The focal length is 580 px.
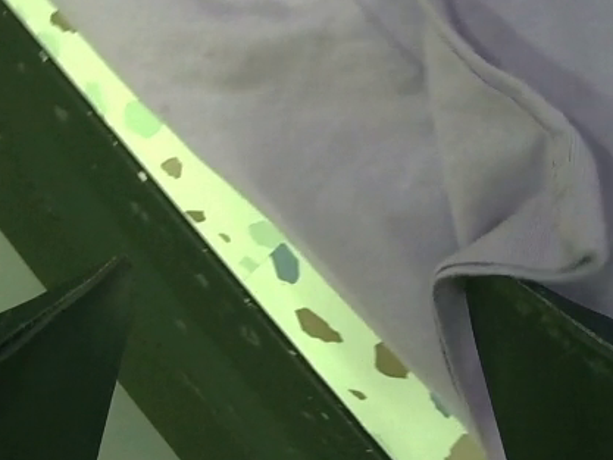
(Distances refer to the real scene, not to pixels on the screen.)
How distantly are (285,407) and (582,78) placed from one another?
0.167 metres

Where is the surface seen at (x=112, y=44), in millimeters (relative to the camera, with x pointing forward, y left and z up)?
(210, 72, 69)

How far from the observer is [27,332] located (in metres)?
0.094

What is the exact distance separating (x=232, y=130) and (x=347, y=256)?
5.7 centimetres

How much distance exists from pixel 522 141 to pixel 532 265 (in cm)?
2.9

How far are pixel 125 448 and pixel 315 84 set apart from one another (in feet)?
0.798

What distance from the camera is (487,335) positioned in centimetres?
13.5

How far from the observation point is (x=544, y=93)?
0.132 metres

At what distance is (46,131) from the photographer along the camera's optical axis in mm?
249

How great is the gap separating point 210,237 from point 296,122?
0.220 feet

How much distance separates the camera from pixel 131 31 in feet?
0.663

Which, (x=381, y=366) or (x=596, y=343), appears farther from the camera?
(x=381, y=366)

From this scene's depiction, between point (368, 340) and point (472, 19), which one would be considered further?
point (368, 340)

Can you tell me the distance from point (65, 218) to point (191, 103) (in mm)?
104

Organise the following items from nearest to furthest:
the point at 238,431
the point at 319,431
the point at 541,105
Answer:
the point at 541,105, the point at 319,431, the point at 238,431

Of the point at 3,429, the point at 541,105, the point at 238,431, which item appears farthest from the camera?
the point at 238,431

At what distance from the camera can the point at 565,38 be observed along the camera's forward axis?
0.127m

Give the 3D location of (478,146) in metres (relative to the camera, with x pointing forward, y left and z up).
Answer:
(0.142, -0.043, 0.021)

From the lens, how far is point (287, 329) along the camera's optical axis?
22.2cm

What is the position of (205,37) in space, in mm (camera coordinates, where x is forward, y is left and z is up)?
(184, 33, 62)

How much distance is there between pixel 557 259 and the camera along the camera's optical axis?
0.437 ft

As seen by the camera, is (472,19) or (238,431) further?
(238,431)

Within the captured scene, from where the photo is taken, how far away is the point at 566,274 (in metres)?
0.132
